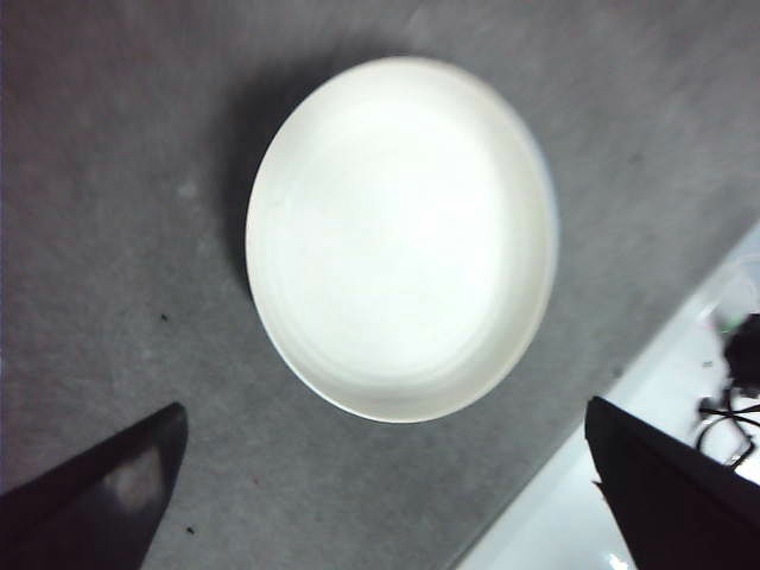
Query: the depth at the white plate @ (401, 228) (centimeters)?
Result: Approximately 33.6 centimeters.
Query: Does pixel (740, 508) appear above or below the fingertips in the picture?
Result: Below.
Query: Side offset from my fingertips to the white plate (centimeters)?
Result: Right 0.7 centimeters.
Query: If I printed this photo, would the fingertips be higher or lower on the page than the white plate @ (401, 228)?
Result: Lower.
